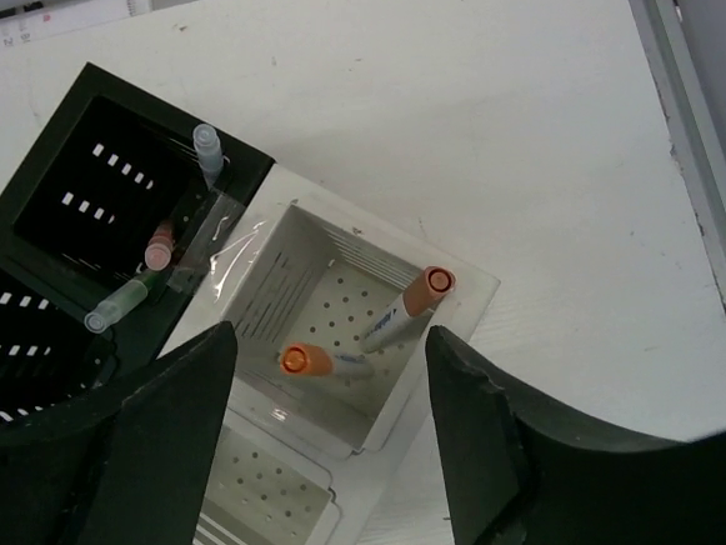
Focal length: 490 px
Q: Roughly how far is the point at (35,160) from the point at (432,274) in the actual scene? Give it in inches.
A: roughly 7.4 in
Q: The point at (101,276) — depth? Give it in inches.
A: roughly 8.5 in
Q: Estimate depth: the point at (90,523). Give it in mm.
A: roughly 67 mm
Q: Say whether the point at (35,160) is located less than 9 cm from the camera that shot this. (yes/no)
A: no
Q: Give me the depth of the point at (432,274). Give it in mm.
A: roughly 184 mm
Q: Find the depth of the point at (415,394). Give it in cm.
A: roughly 18.5 cm
